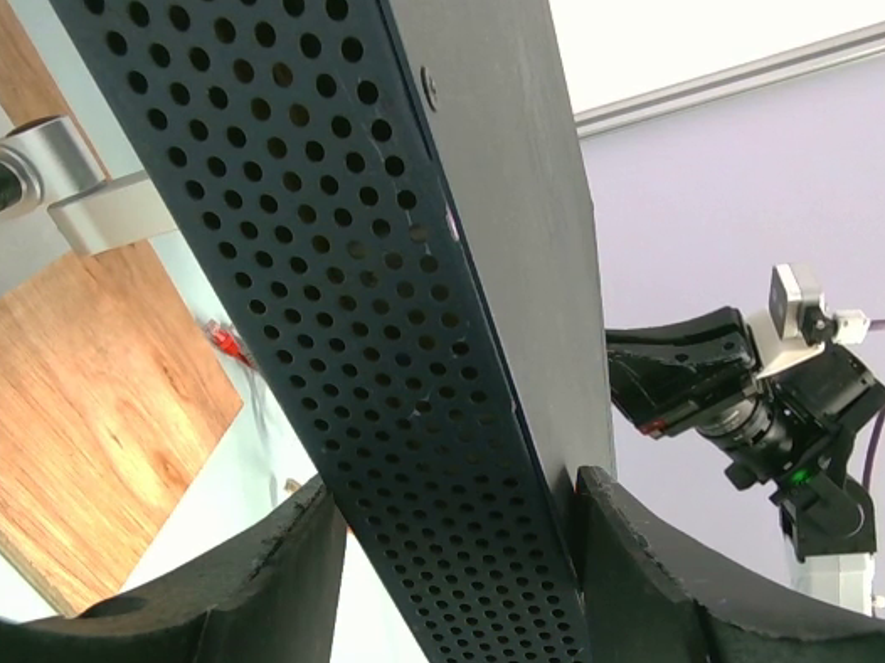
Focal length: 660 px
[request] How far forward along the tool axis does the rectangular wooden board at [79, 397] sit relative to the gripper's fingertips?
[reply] ~16.2 cm
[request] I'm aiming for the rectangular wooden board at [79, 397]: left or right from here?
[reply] Left
